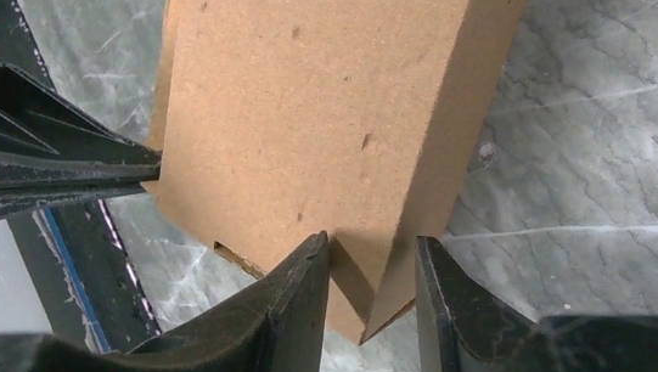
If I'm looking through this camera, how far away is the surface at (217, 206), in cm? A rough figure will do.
17
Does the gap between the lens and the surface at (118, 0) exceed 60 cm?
No.
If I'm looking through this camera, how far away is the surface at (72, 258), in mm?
360
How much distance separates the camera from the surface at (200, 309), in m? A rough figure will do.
0.28
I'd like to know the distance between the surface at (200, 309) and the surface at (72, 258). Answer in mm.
125
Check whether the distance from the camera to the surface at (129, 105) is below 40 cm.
Yes.
